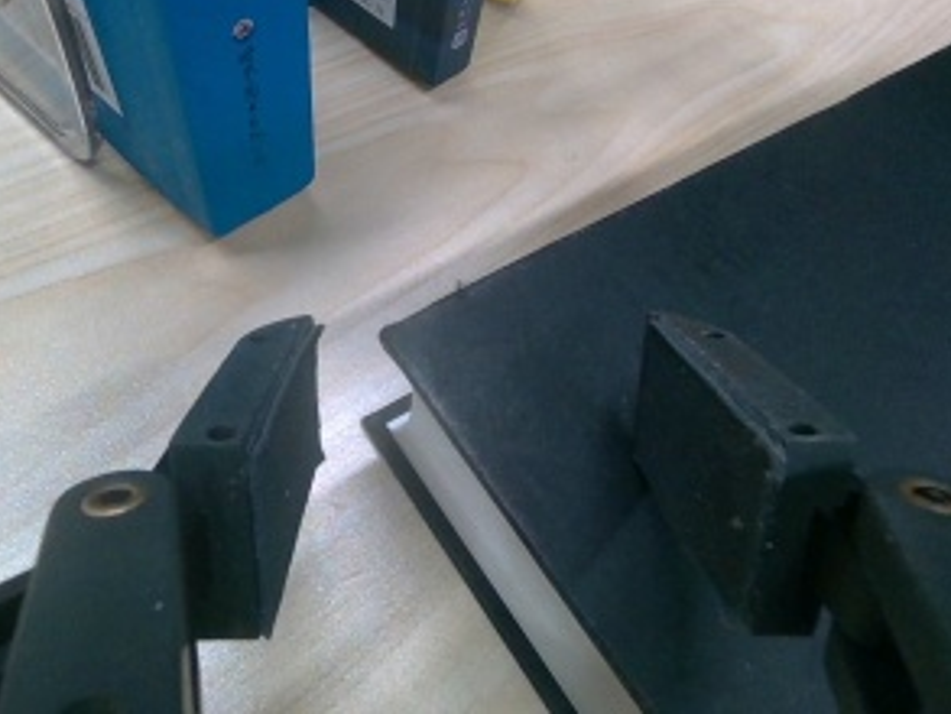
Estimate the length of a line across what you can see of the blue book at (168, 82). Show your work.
True span ≈ 4.4 cm
Edge pixels: (91, 86), (308, 77)
Span in the image = √((308 - 91)² + (86 - 77)²) = 217 px
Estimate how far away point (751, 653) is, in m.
0.10
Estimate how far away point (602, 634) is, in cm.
9.5
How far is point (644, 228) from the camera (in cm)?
13.4
